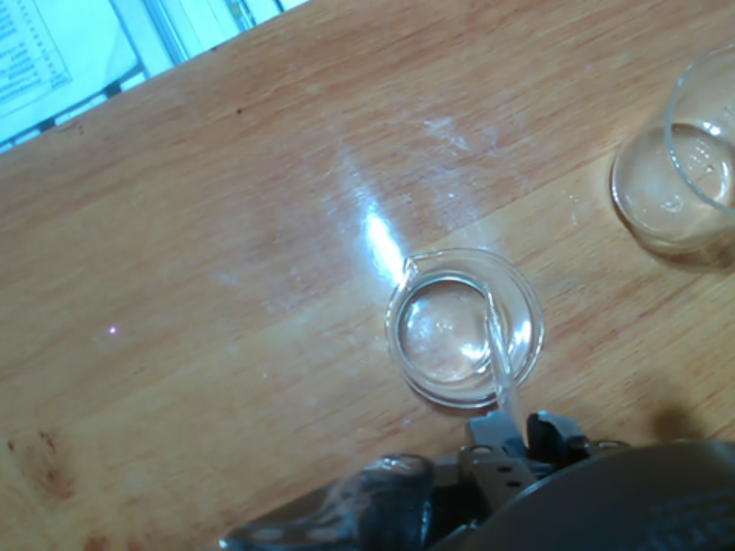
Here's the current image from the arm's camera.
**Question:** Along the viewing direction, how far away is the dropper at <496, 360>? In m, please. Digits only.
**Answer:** 0.392

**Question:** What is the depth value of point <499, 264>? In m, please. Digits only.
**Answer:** 0.401

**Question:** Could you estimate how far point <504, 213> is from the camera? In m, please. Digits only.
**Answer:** 0.404

